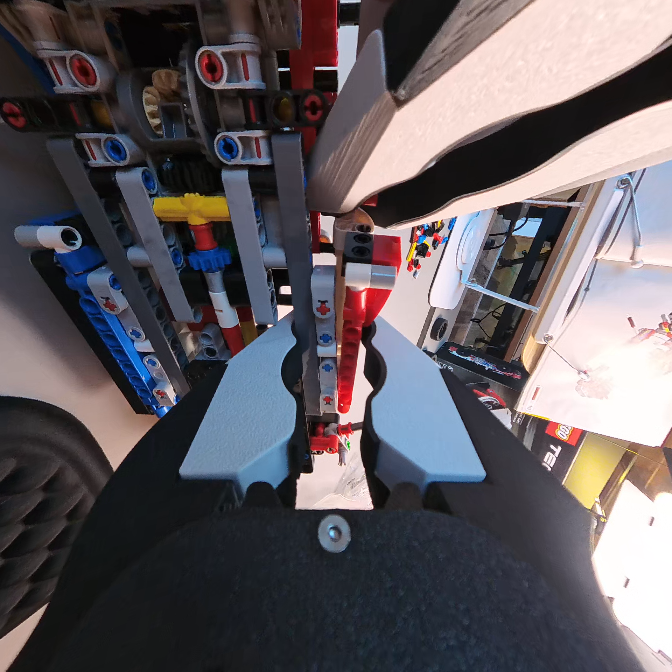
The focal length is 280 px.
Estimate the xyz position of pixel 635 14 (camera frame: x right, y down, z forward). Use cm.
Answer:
(4.1, -4.4, 3.9)

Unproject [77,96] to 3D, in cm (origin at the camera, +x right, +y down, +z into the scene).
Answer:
(-6.8, -6.3, 7.5)

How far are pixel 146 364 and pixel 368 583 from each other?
126 millimetres

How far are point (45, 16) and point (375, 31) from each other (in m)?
0.08

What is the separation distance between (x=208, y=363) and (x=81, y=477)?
0.09 metres

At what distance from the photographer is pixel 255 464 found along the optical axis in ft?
0.21

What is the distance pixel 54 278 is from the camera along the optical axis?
0.10 m

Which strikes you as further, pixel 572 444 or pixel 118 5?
pixel 572 444

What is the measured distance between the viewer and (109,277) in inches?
3.90

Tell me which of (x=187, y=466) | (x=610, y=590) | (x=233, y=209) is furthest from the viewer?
(x=610, y=590)

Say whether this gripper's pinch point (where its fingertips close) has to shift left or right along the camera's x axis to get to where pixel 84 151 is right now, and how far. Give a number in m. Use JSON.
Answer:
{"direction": "left", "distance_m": 0.073}

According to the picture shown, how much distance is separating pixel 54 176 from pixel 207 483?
0.13m

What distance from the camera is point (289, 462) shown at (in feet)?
0.24

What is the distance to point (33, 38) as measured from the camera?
6.7cm

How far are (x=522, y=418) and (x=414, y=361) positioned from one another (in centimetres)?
49.3

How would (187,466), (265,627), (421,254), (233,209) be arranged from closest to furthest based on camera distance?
(265,627) < (187,466) < (233,209) < (421,254)

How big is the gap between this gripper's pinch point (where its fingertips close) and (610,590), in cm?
64.9

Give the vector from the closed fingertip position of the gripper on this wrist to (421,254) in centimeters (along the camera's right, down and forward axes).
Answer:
(10.9, -8.9, 20.6)

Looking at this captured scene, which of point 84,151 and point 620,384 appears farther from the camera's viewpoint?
point 620,384

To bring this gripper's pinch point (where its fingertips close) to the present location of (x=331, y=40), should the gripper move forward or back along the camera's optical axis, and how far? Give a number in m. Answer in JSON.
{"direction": "back", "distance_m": 0.069}

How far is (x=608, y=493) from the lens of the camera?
0.50 m

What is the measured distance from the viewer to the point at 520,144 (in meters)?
0.08

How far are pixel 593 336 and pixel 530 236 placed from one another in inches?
147.47

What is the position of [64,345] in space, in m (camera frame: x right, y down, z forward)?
(-0.125, 0.004, 0.130)

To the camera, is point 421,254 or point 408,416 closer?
point 408,416

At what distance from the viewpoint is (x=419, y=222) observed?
0.10m

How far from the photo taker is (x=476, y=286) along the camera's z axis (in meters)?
0.51
